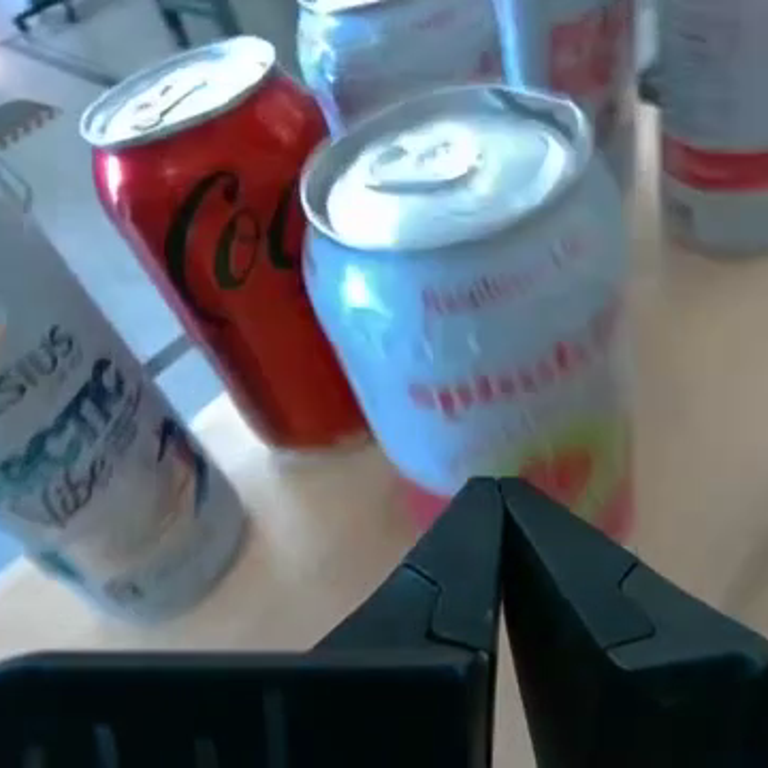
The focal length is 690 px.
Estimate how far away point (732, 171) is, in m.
0.24
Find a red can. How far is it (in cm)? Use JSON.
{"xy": [203, 131], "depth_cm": 16.3}
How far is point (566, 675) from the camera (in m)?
0.07
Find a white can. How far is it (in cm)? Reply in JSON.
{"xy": [568, 39], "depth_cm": 24.9}
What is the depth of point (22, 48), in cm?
382.7
